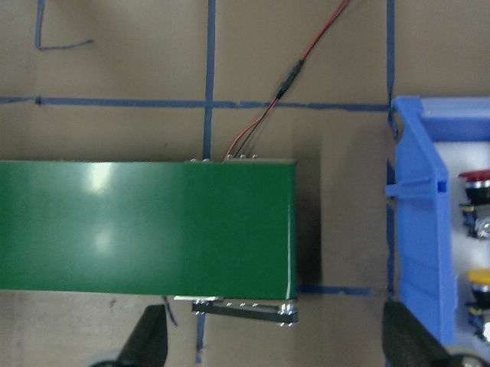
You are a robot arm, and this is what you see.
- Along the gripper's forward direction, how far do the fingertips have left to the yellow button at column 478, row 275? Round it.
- 24 centimeters
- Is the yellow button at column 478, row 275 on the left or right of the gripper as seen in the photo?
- Right
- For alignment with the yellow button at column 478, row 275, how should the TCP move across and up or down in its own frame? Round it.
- Right 25 centimeters; down 7 centimeters
